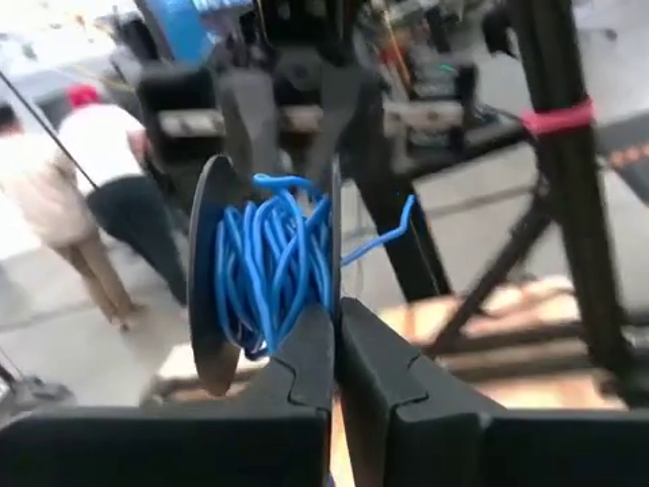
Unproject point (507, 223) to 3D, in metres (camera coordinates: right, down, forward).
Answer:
(0.889, -0.095, 2.199)

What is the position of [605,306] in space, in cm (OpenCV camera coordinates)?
(29.0, 6.5, 47.2)

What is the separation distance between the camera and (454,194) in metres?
2.660

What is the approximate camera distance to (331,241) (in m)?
0.116

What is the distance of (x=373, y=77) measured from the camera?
0.704ft

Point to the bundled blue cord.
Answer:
(268, 264)

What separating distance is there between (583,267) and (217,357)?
447mm

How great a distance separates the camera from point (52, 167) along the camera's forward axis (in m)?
2.406

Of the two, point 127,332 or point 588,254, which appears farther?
point 127,332

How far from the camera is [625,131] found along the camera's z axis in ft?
8.465

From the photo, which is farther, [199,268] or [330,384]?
[199,268]

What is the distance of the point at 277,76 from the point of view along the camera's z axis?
234 mm

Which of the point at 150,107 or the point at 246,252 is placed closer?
the point at 246,252

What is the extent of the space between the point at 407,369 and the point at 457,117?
0.199 metres

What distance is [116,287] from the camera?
2974mm

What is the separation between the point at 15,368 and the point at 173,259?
1679 mm

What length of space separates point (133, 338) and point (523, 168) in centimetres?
263.7

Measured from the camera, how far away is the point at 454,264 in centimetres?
208.0
